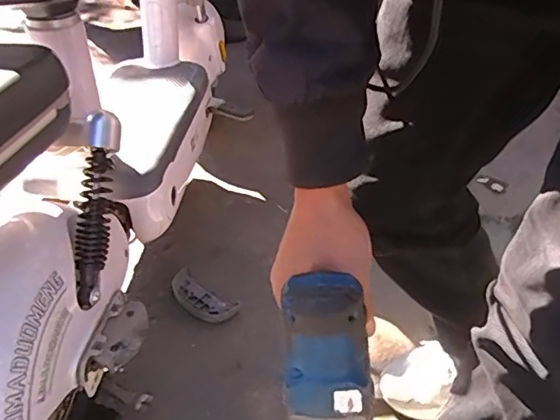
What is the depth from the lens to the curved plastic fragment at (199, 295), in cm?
109.2
